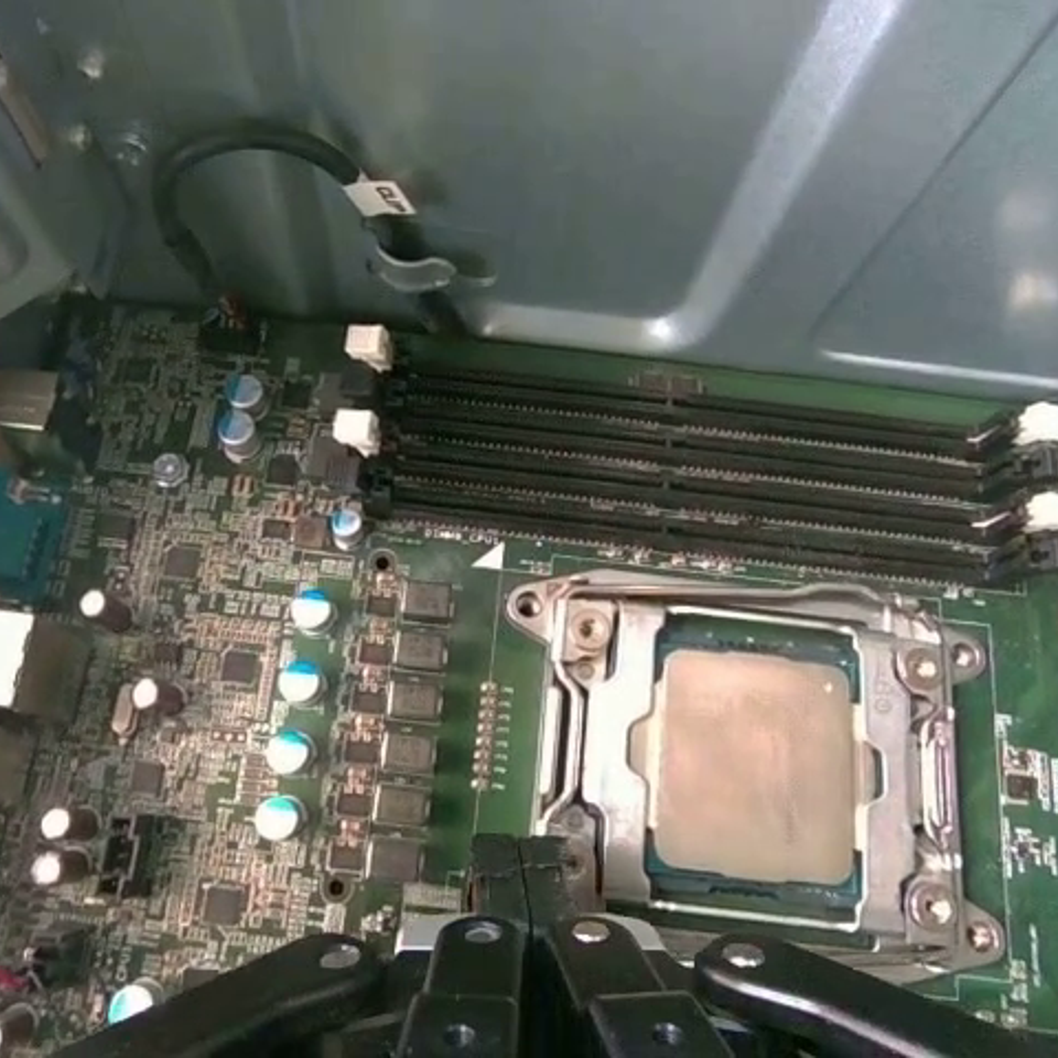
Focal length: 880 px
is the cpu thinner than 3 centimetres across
nope

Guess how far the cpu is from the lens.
17.1 centimetres

